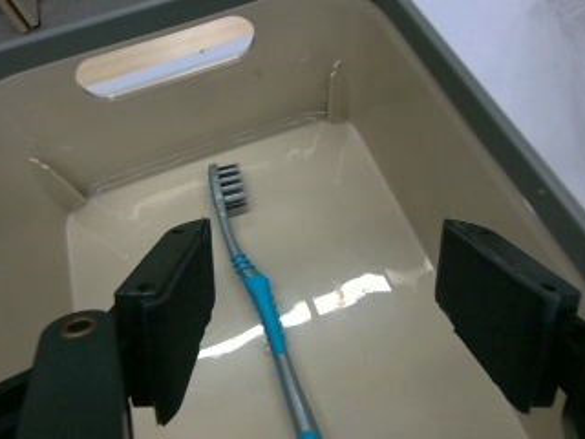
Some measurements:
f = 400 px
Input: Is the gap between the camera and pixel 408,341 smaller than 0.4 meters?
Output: Yes.
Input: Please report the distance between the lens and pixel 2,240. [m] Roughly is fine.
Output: 0.17
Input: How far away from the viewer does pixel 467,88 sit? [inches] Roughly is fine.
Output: 5
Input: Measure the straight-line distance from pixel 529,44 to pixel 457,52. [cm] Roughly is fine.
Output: 5
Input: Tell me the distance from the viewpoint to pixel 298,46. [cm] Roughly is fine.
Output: 20
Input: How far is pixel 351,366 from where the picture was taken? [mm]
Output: 175
